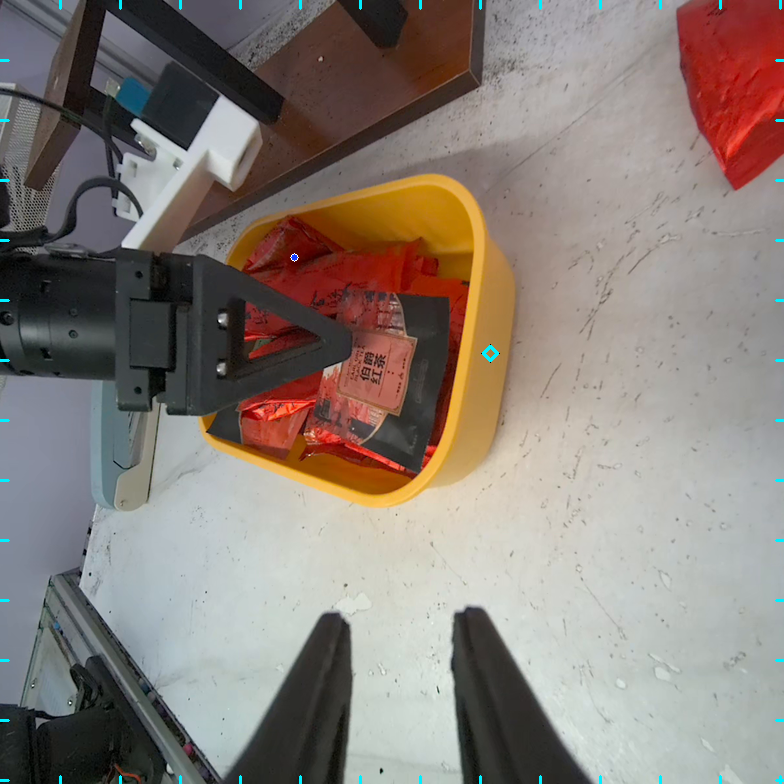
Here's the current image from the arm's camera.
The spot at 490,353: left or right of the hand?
right
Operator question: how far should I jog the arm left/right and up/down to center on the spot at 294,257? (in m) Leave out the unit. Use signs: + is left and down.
(0.076, -0.022)
